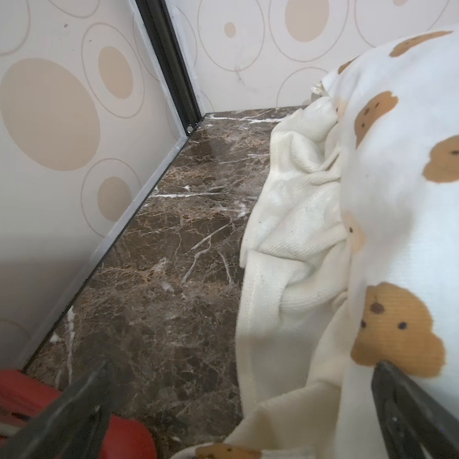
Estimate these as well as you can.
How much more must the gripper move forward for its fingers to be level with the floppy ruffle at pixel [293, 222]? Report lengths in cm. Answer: 11.8 centimeters
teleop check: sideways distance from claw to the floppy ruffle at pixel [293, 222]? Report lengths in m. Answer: 0.038 meters right
